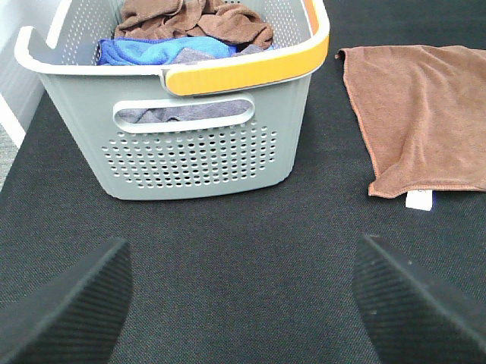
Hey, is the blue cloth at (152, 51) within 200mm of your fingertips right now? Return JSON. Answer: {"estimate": false}
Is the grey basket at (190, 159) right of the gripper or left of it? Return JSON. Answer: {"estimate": "left"}
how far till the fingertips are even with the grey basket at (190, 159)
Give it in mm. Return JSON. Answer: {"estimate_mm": 250}
